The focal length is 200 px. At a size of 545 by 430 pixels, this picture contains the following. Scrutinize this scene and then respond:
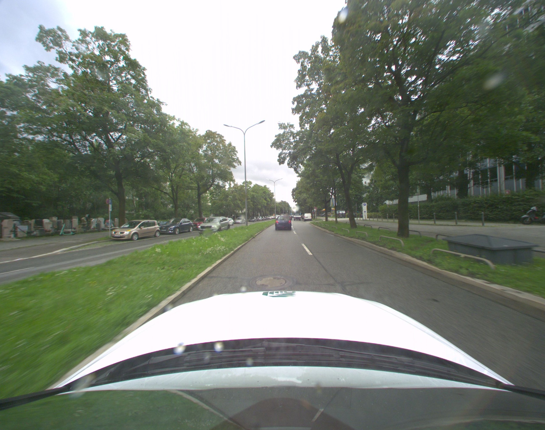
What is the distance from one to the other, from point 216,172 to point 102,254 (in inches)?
963

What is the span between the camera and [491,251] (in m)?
4.97

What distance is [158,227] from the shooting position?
18366mm

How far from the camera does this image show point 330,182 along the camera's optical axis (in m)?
24.3

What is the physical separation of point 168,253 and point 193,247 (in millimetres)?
1352

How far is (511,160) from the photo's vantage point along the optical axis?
53.4 ft

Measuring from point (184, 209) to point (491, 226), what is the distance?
137ft

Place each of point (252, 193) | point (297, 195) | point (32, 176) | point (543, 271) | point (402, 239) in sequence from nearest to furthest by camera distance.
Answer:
point (543, 271) → point (402, 239) → point (32, 176) → point (297, 195) → point (252, 193)

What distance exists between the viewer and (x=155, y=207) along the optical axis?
3718 cm

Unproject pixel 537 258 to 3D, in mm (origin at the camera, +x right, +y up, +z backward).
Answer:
(6410, -1074, -5009)

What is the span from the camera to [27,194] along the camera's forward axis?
82.6 feet

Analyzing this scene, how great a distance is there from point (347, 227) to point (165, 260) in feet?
48.5

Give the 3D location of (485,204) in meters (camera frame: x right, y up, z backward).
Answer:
(17.34, 0.79, -16.92)

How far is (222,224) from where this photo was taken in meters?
19.0

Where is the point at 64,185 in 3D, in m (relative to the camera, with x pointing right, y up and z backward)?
(-26.91, 3.50, -25.87)

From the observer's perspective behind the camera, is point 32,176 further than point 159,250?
Yes

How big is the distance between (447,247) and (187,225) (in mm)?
22813

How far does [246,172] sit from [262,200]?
47.8m

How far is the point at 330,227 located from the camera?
18803mm

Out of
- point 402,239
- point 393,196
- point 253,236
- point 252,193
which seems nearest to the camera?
point 402,239

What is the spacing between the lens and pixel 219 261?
249 inches

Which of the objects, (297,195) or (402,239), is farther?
(297,195)

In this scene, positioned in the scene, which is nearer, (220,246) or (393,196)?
(220,246)
